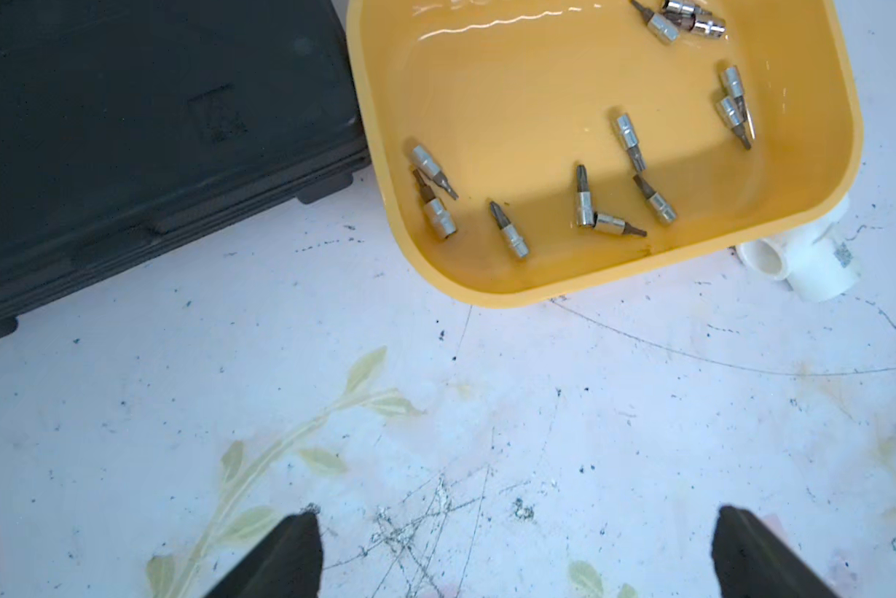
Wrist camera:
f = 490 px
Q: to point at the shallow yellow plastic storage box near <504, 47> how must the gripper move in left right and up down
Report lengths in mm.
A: 7 millimeters to the left, then 64 millimeters up
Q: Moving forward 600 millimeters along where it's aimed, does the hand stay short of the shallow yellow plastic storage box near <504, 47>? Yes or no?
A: No
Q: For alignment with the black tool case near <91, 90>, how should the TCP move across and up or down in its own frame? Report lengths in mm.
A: 162 millimeters to the left, then 59 millimeters up
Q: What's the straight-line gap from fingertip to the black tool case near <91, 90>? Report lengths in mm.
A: 218 millimeters
